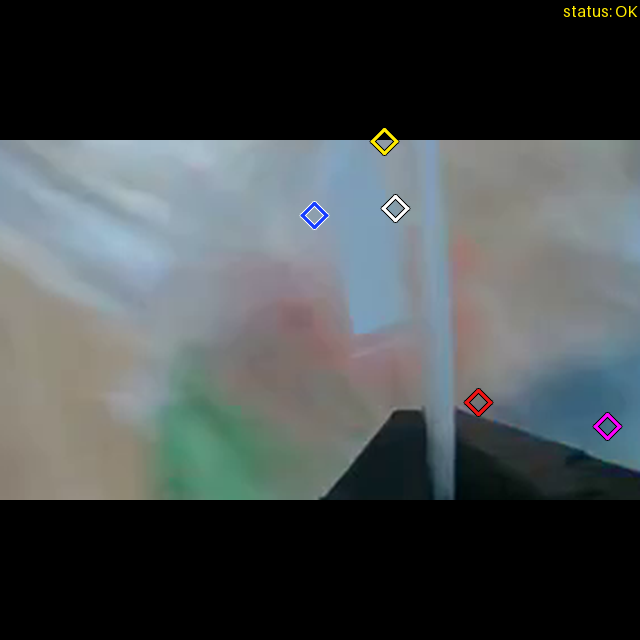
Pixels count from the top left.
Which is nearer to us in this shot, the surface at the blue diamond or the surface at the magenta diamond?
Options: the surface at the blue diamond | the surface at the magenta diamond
the surface at the magenta diamond

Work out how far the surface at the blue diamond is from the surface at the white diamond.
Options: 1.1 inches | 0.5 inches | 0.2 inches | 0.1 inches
1.1 inches

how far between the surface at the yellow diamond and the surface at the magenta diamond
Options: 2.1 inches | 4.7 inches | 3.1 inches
4.7 inches

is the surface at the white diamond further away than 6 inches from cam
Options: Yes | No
Yes

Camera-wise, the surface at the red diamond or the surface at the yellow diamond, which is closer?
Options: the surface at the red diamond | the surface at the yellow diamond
the surface at the red diamond

